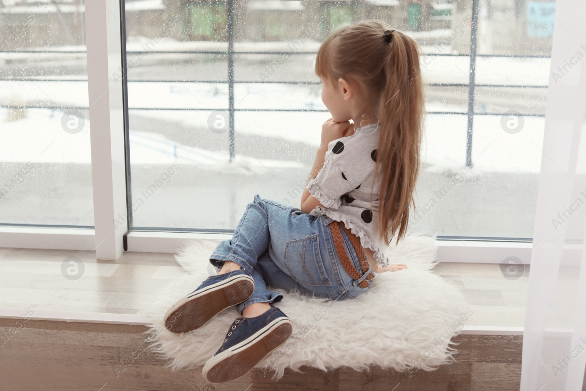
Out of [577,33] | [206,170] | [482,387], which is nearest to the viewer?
[577,33]

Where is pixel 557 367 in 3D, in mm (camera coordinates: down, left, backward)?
(371, -571, -966)

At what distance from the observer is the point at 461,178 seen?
1588 millimetres

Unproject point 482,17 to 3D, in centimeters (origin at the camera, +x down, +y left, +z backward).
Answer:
(-58, -62, -146)

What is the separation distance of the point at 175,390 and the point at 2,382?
1.58 ft

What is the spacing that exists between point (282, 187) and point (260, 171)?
10cm

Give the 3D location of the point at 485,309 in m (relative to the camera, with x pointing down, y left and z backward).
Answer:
(0.32, -0.55, -1.27)

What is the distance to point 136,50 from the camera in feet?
5.07

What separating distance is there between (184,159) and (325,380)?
947mm

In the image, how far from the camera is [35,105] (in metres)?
1.59

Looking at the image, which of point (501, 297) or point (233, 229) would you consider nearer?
point (501, 297)

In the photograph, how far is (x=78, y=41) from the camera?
1.53 m

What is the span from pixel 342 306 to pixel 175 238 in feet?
2.51

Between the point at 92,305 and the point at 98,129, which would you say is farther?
the point at 98,129

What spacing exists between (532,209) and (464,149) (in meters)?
0.33

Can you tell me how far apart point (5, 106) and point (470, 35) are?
5.37 ft

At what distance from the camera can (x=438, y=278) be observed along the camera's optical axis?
4.15 feet

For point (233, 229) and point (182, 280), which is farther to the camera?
point (233, 229)

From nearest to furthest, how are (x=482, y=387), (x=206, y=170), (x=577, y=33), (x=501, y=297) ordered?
(x=577, y=33) < (x=482, y=387) < (x=501, y=297) < (x=206, y=170)

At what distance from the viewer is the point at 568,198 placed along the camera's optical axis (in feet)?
3.04

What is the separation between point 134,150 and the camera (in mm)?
1631

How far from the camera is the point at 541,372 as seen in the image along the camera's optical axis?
0.99 meters

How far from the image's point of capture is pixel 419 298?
44.4 inches
